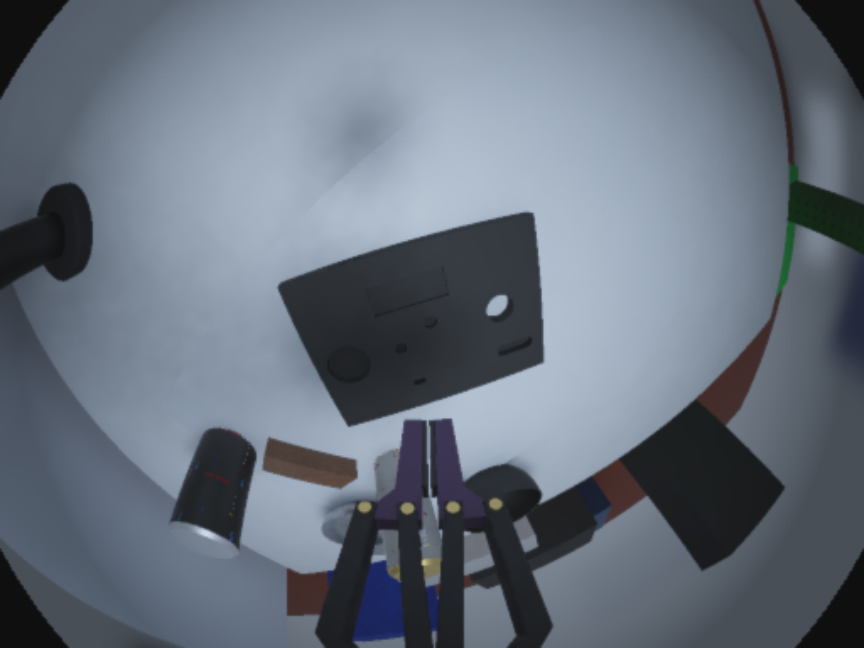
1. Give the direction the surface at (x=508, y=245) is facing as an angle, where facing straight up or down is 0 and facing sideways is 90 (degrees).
0 degrees
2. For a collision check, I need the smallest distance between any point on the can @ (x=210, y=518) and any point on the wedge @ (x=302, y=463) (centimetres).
0.8 cm
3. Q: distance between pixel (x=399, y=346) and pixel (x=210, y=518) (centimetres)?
21.8 cm
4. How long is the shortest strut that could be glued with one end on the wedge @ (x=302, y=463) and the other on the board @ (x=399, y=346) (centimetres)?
5.7 cm
